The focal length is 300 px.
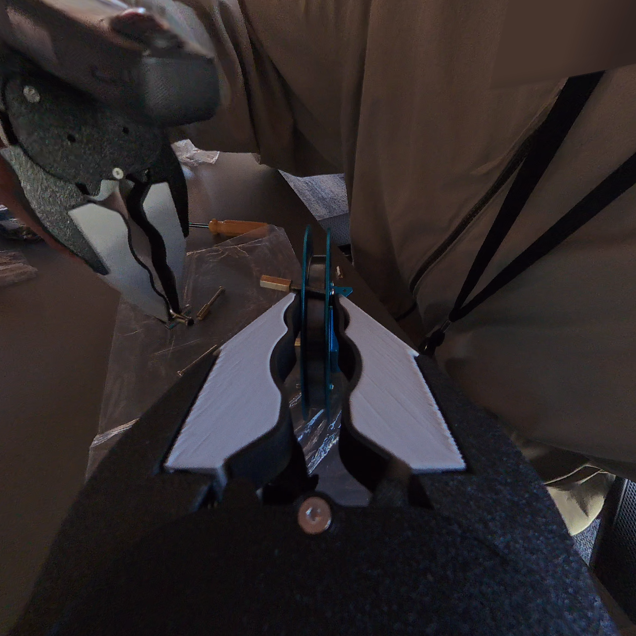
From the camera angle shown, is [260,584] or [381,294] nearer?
[260,584]

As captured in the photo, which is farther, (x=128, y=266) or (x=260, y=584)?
(x=128, y=266)

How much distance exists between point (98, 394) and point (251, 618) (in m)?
0.223

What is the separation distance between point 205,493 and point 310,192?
1008 millimetres

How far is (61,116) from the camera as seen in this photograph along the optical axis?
0.148m

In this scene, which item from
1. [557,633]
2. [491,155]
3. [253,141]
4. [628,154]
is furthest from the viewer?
[253,141]

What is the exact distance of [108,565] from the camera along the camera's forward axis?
4.8 cm

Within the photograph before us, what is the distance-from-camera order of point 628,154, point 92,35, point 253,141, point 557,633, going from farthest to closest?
point 253,141 → point 628,154 → point 92,35 → point 557,633

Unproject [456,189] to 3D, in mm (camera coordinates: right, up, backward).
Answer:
(131, 120, -281)

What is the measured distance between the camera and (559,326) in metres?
0.202

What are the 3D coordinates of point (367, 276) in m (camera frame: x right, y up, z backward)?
(0.068, 0.057, -0.404)

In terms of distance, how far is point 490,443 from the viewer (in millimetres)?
67

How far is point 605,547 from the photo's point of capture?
10.48 inches

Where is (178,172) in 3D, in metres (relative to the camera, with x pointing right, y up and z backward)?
(-0.098, 0.102, -0.211)

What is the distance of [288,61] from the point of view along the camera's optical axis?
32.6 centimetres

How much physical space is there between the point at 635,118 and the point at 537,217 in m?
0.064

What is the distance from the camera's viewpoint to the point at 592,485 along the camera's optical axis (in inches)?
12.29

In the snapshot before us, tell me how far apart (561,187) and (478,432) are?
0.211 metres

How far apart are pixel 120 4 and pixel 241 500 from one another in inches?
6.76

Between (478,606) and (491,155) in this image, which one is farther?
(491,155)

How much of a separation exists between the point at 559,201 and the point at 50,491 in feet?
1.188

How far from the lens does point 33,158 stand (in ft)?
0.474

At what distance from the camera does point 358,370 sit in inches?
3.54
